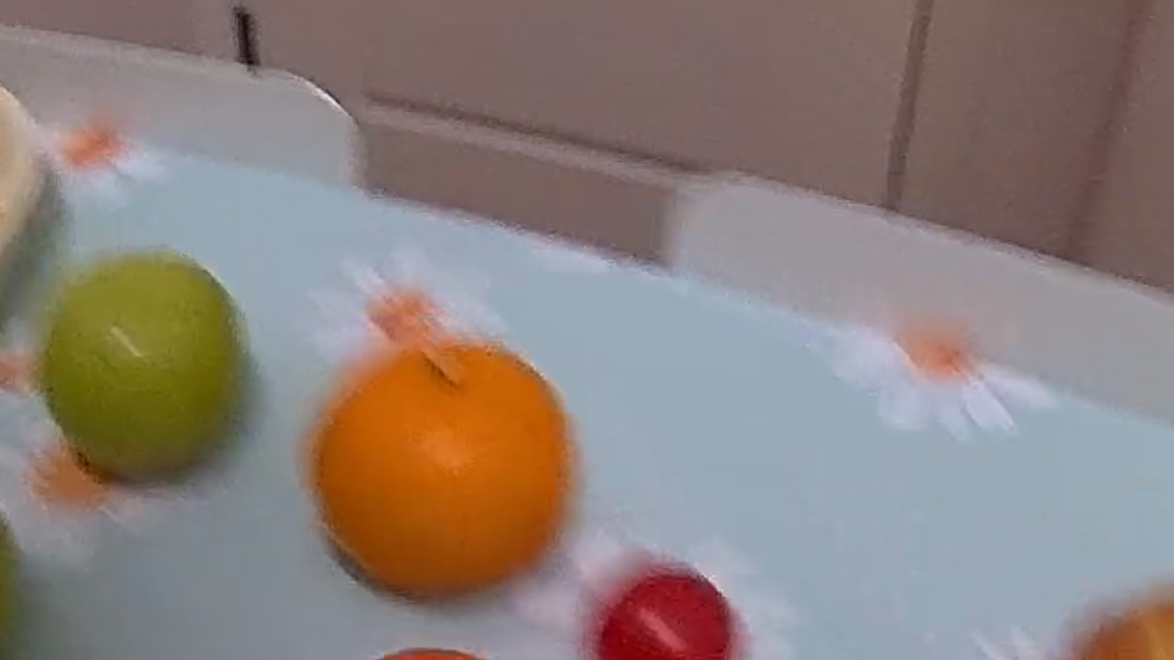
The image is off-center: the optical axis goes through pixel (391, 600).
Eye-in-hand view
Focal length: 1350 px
Input: How is the green apple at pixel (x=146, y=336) positioned relative to the camera? Give its x, y, z in mm, where the axes are x right, y down, z forward.
Output: -68, -33, 315
